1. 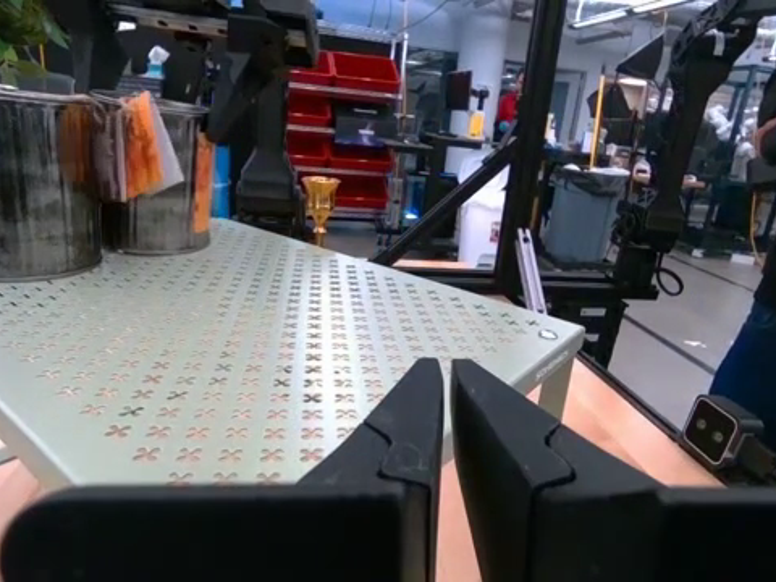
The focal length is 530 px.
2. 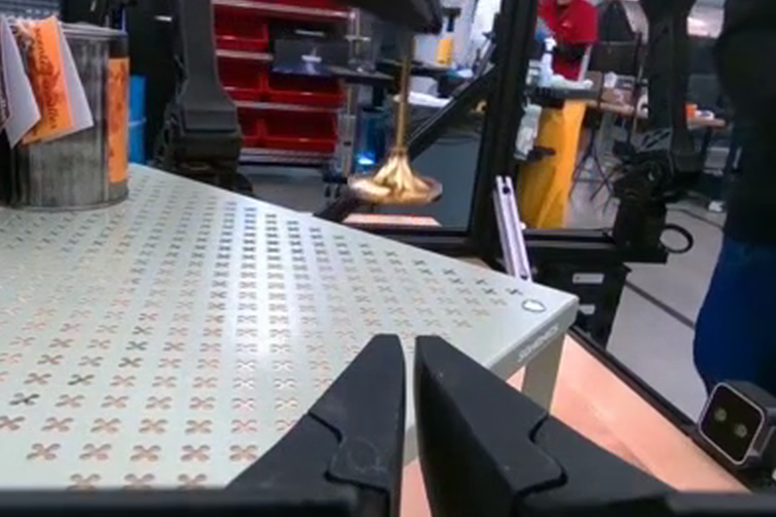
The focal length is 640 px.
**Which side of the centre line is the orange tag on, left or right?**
left

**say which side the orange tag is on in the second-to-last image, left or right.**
left

